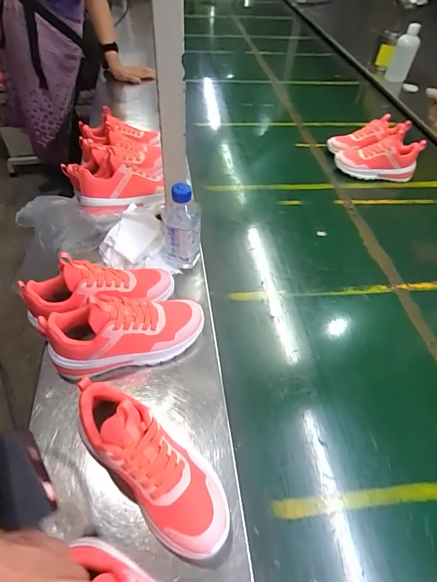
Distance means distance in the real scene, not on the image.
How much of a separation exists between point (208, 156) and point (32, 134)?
0.863 metres

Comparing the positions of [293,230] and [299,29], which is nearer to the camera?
[293,230]

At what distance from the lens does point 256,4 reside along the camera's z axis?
6.699 feet

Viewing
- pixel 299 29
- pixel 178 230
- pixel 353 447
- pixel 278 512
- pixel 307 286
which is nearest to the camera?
pixel 278 512

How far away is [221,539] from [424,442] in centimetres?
32.8

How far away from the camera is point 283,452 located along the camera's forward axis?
496 mm

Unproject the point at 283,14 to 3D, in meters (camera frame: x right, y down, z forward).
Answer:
(0.336, -1.438, 1.861)

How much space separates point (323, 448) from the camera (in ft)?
1.647

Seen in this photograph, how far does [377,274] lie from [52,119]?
4.444ft

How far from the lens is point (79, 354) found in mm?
491

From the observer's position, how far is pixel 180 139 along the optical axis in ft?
1.882

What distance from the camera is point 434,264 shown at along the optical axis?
3.769 ft

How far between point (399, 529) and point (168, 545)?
28.7 centimetres

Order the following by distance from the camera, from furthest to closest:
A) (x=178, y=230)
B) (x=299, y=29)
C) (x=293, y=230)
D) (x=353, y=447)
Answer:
(x=299, y=29) > (x=293, y=230) > (x=178, y=230) > (x=353, y=447)

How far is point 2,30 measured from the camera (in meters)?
1.285

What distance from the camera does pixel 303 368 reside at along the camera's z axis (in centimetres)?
59.2

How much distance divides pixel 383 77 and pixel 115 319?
4.763 feet

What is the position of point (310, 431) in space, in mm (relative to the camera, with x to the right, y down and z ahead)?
(132, 202, 514)

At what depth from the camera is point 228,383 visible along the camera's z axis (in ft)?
1.848

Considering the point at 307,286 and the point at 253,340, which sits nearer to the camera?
the point at 253,340

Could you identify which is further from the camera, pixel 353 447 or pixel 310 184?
pixel 310 184

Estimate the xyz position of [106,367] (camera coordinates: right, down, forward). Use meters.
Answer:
(-0.161, 0.111, 0.518)
